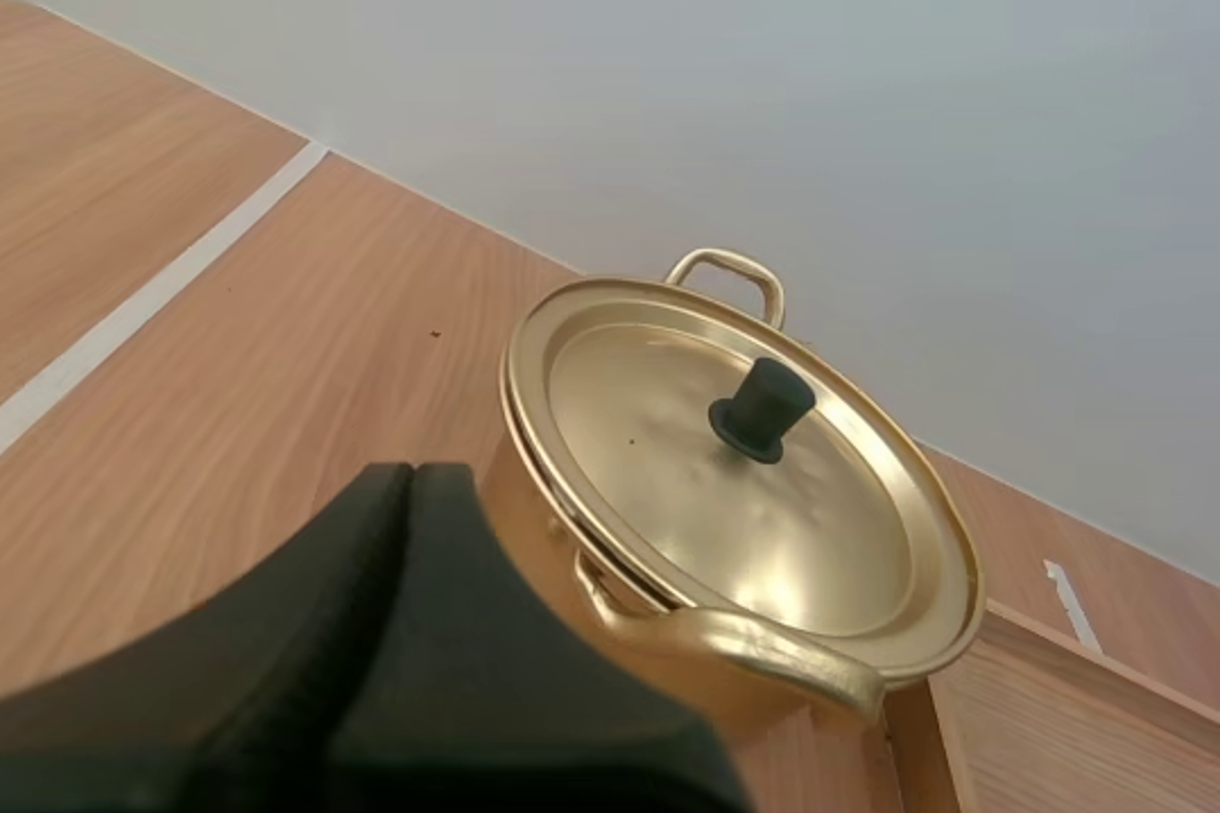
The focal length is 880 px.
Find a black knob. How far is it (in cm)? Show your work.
Position in the image: (775, 397)
Edges: (735, 446), (787, 367)
Apparent size = sqrt((787 - 735)^2 + (446 - 367)^2) = 95 px
Physical size: about 3.0 cm
Distance = focal length * physical size / apparent size = 880 * 3.0 / 95 = 27.8 cm
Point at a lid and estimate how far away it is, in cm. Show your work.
Position in the image: (705, 451)
Edges: (574, 283), (902, 678)
Apparent size = sqrt((902 - 574)^2 + (678 - 283)^2) = 513 px
Physical size: about 16.1 cm
Distance = focal length * physical size / apparent size = 880 * 16.1 / 513 = 27.6 cm
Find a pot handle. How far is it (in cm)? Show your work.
Position in the image: (745, 639)
Edges: (580, 590), (881, 696)
Apparent size = sqrt((881 - 580)^2 + (696 - 590)^2) = 319 px
Physical size: about 7.6 cm
Distance = focal length * physical size / apparent size = 880 * 7.6 / 319 = 21.0 cm
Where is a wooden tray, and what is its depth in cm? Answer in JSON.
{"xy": [1035, 730], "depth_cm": 33.3}
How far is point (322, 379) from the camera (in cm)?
34.1
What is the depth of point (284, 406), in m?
0.319
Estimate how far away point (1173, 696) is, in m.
0.362
